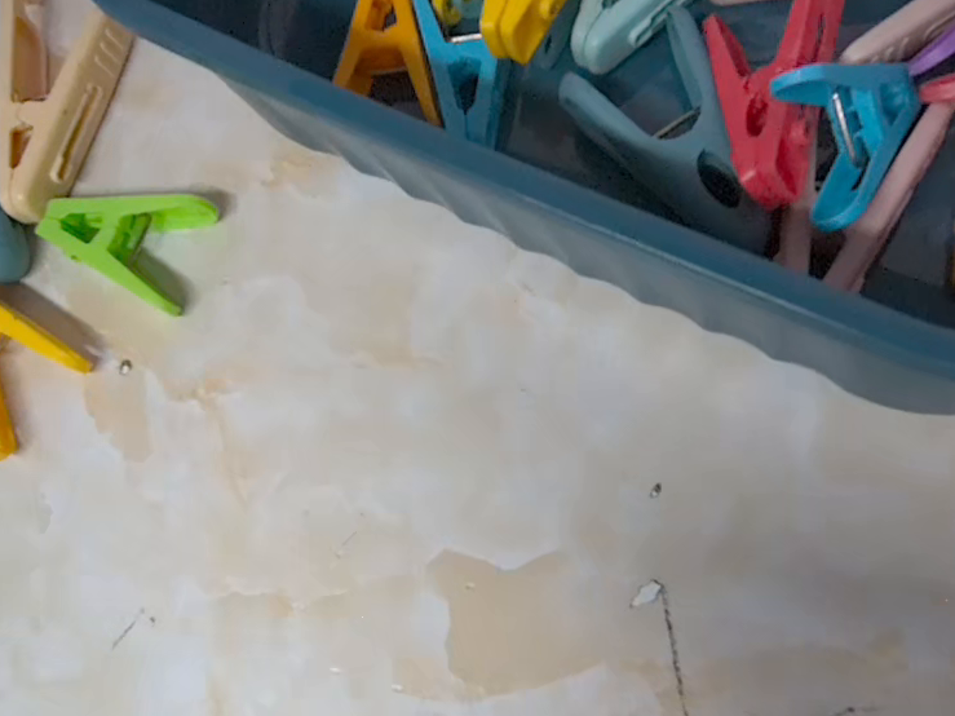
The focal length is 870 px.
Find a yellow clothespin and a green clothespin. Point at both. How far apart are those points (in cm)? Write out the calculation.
Yellow clothespin: pixel (45, 109), depth ~ 23.3 cm
Green clothespin: pixel (97, 228), depth ~ 23.6 cm
Gap across the image ~ 3.1 cm
Depth gap = 23.6 - 23.3 = 0.3 cm
Straight-line distance = sqrt(gap across the image**2 + depth gap**2) = sqrt(3.1**2 + 0.3**2) = 3.1 cm
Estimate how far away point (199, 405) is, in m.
0.22
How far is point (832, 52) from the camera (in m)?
0.19
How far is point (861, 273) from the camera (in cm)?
18.6
